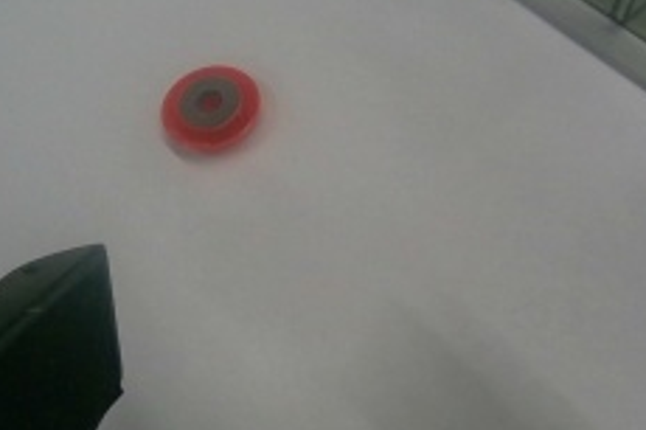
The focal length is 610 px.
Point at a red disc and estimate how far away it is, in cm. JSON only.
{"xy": [214, 99], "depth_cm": 17.9}
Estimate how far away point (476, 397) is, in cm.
14.5
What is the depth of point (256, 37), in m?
0.195
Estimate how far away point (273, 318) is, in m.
0.157
